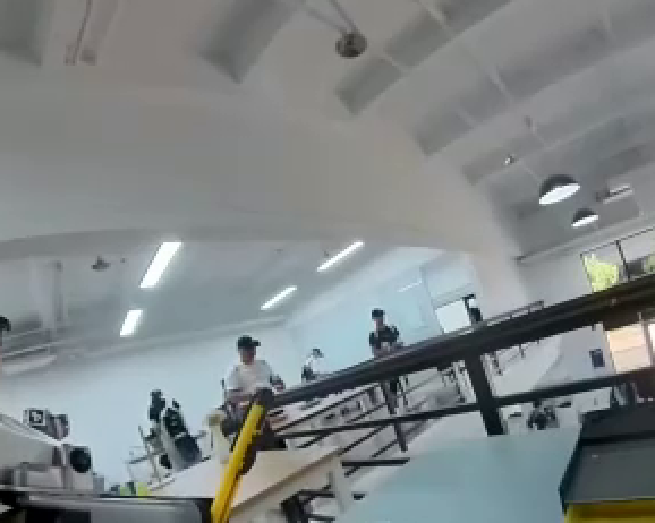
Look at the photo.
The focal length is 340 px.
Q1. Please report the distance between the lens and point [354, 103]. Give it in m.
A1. 3.67 meters

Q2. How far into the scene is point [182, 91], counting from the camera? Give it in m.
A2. 2.88 meters

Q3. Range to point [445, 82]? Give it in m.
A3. 3.60 meters

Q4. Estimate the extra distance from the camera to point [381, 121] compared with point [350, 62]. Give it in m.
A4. 0.90 meters

